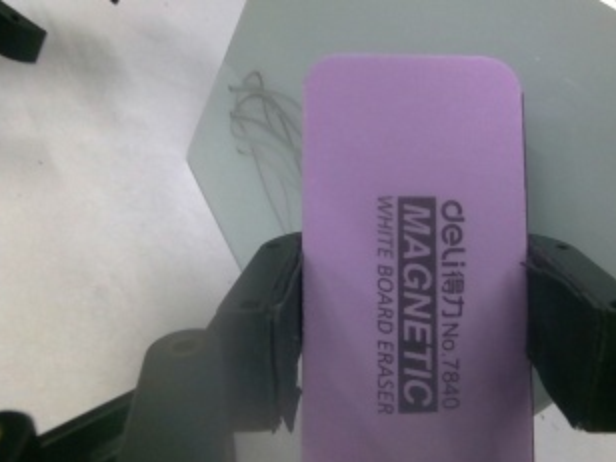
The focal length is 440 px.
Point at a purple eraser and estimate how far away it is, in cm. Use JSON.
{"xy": [419, 399], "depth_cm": 8.4}
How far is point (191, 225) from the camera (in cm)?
22.7
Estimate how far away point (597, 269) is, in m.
0.079
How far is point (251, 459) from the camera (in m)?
0.163
